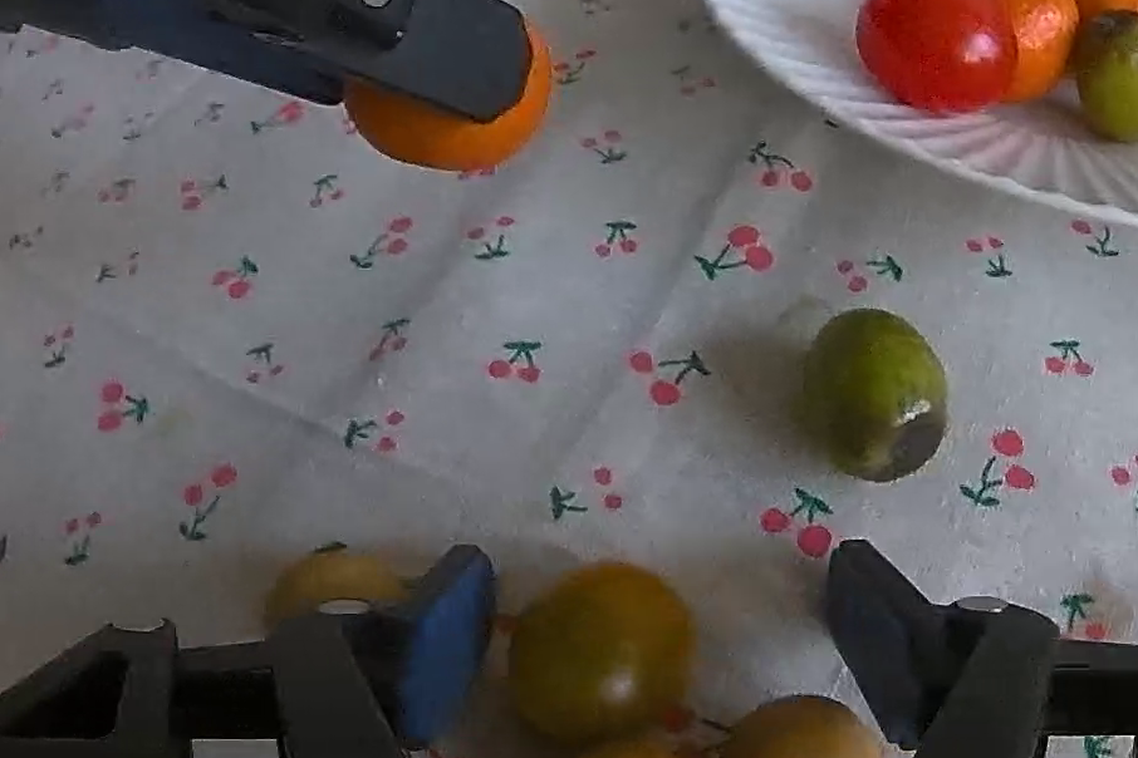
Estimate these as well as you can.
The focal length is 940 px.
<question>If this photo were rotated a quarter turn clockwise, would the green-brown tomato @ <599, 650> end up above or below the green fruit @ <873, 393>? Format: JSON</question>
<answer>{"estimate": "above"}</answer>
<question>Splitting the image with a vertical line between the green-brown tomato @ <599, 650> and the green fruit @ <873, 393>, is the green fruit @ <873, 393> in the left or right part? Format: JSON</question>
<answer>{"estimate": "right"}</answer>
